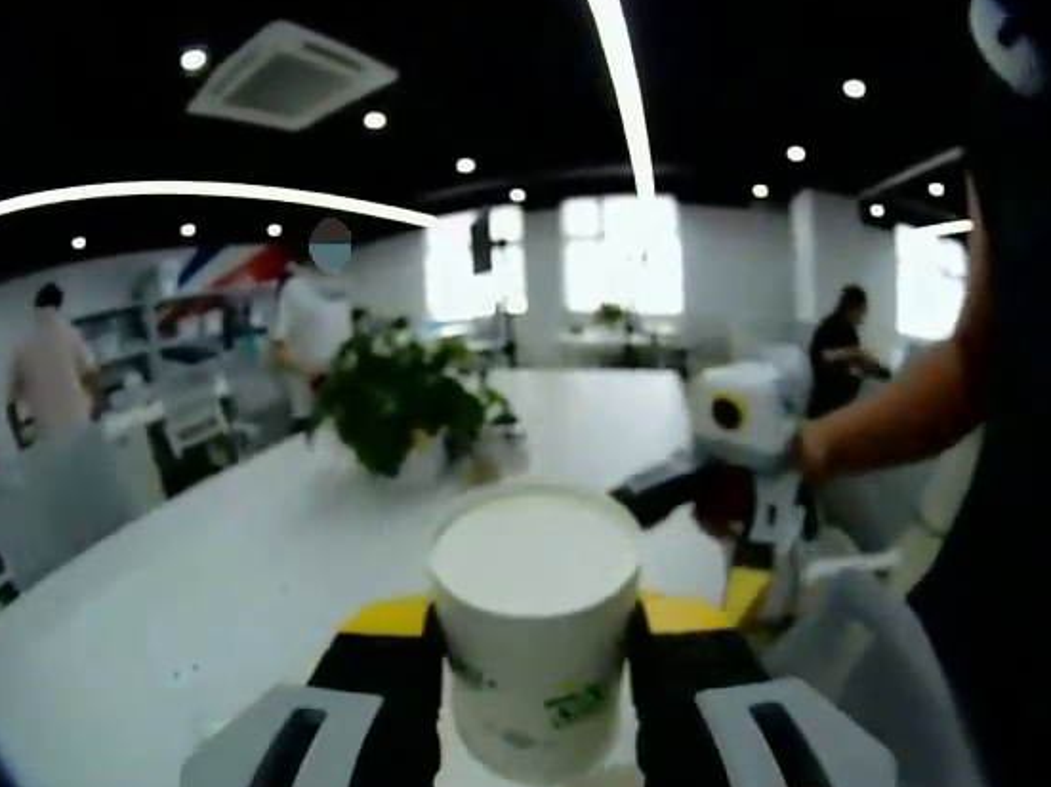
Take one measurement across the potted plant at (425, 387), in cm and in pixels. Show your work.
Actual span ≈ 29.5 cm
Edges: (376, 473), (454, 340)
Span in pixels = √((454 − 376)² + (473 − 340)²) = 154 px
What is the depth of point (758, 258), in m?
4.357
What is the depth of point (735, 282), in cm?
457.1
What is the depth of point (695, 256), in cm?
467.7
